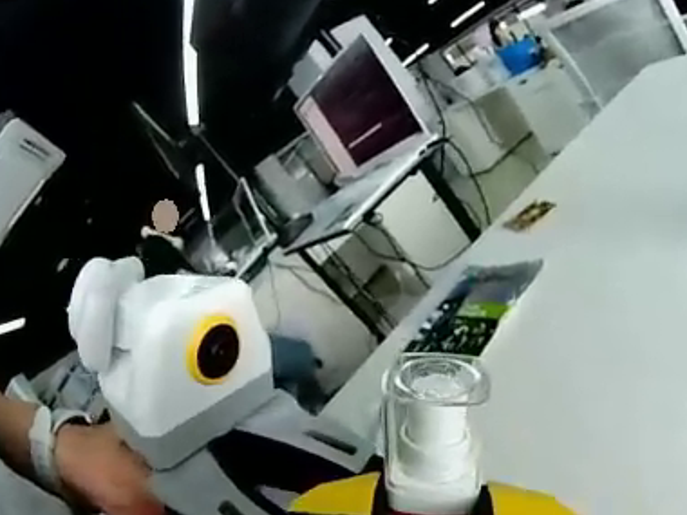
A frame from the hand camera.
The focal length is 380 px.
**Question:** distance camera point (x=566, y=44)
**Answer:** 88.9 cm

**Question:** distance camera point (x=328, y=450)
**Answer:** 14.8 cm

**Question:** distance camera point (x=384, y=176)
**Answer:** 64.2 cm

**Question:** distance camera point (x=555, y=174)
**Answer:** 50.1 cm

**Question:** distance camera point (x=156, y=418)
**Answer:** 11.6 cm

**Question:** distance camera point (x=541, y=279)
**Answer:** 32.1 cm

